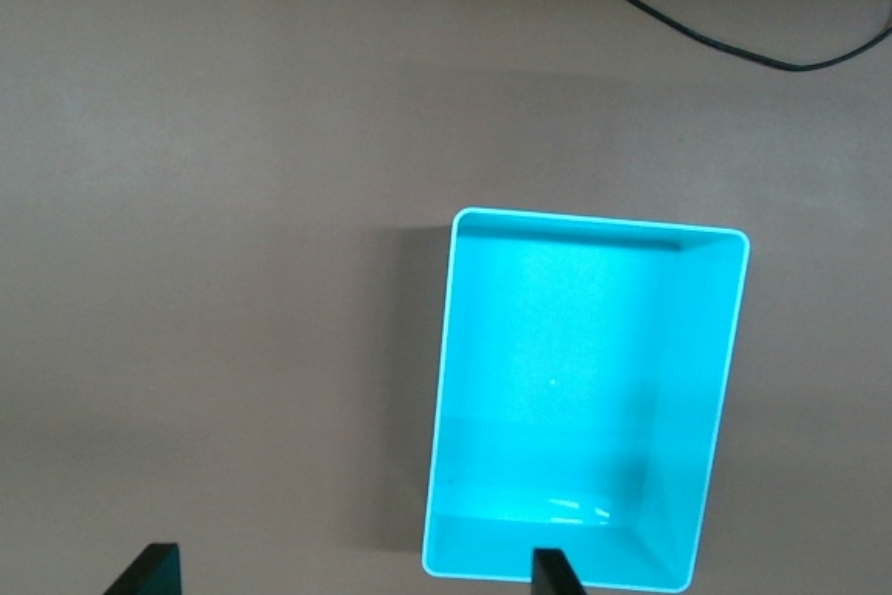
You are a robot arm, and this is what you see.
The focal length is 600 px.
Input: does the turquoise bin at pixel [588, 337] fall within 67 cm of gripper tips
Output: yes
